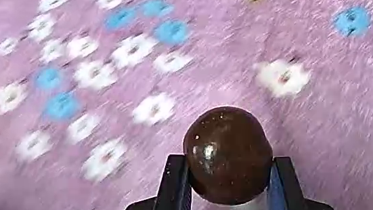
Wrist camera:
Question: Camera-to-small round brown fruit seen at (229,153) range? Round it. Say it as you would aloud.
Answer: Four inches

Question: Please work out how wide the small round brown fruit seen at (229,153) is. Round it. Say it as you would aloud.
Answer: One inch

